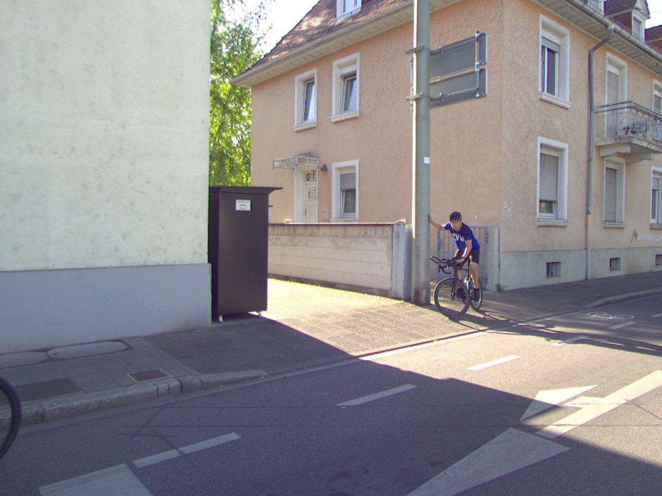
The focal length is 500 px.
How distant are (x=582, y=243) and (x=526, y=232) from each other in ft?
10.4

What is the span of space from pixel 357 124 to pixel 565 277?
754 cm

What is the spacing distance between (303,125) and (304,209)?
2961 mm

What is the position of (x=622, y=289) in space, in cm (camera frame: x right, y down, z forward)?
(719, 99, 1242)

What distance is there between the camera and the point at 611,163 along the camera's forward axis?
16.4 metres

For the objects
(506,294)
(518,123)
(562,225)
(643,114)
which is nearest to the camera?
(506,294)

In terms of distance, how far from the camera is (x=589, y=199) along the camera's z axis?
592 inches

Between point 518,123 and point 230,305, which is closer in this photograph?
point 230,305

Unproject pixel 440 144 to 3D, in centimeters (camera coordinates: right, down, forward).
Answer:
(293, -267, 1341)

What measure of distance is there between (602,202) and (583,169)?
162 centimetres

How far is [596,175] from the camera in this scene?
15274 millimetres

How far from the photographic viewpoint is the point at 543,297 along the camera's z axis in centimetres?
1115

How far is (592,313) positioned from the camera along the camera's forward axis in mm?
9544

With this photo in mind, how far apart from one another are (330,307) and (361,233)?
2.53m

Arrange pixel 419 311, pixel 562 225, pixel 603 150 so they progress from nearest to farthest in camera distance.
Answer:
pixel 419 311 → pixel 562 225 → pixel 603 150

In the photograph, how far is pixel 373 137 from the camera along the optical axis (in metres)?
15.3

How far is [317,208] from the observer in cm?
1763

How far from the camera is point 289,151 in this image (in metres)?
18.8

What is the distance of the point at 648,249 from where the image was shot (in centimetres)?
1806

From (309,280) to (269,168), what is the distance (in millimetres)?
8729

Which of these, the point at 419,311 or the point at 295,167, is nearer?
the point at 419,311

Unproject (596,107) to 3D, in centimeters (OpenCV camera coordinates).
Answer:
(798, -408, 1498)
